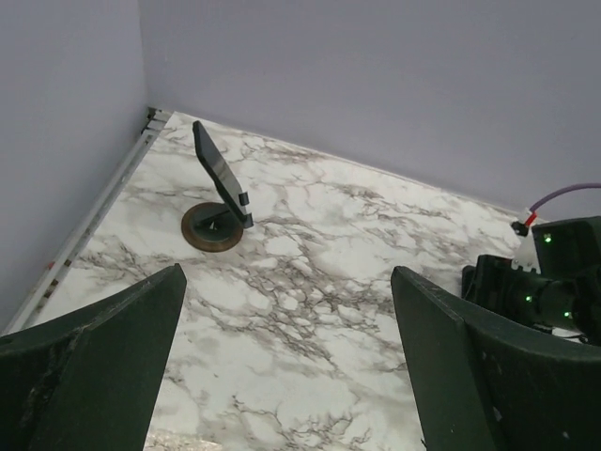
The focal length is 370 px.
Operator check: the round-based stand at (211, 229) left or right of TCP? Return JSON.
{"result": "left"}
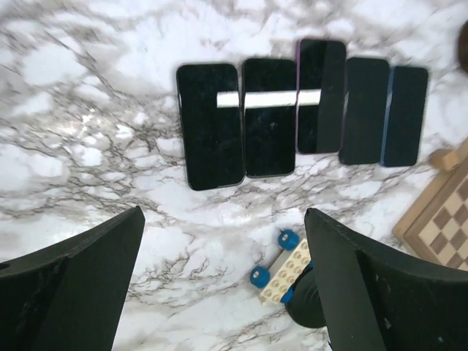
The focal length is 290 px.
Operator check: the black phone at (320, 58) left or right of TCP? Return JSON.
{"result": "right"}
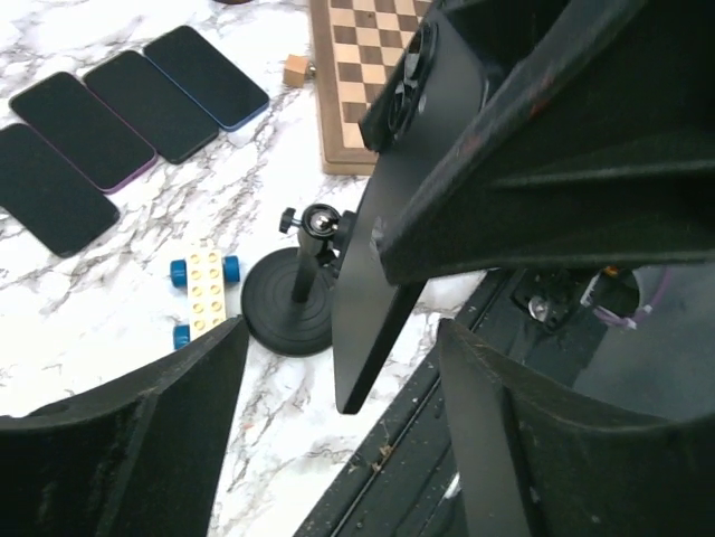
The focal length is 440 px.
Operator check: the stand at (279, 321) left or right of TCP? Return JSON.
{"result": "left"}
